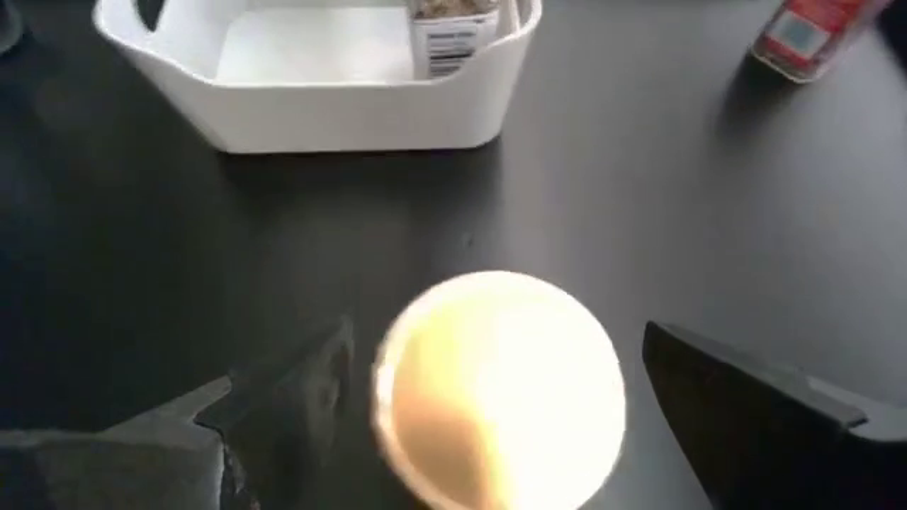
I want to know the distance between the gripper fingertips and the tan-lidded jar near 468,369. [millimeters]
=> roughly 11 mm
